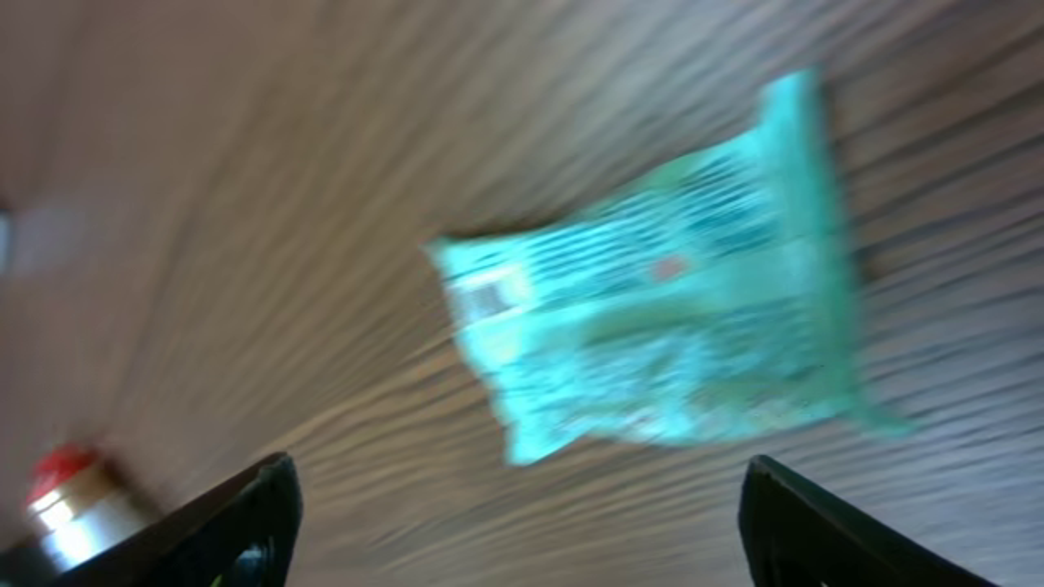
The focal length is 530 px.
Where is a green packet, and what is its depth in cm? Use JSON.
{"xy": [654, 317], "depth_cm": 16.3}
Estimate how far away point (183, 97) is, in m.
0.226
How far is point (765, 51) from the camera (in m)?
0.128
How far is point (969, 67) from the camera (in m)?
0.113
